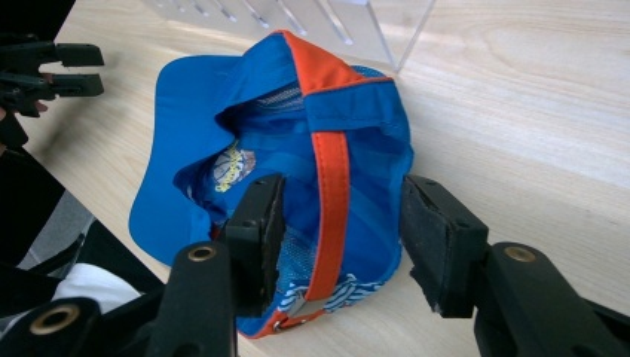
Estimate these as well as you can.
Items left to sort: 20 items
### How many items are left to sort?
20 items

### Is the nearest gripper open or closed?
open

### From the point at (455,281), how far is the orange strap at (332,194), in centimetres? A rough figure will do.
About 7 centimetres.

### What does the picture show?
A blue and orange cap lies on a light wooden table between black gripper jaws, with a clear plastic object behind it and another black gripper at the left edge.

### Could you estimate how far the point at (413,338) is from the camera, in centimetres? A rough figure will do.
About 18 centimetres.

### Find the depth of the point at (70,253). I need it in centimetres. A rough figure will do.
About 147 centimetres.

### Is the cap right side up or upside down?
upside down

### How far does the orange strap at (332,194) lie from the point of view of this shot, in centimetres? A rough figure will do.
About 14 centimetres.

